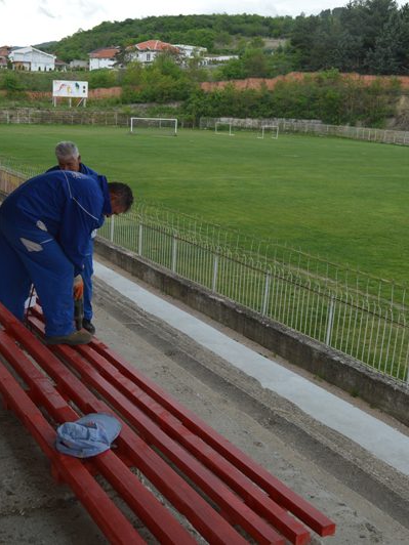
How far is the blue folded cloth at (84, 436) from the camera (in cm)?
371.5
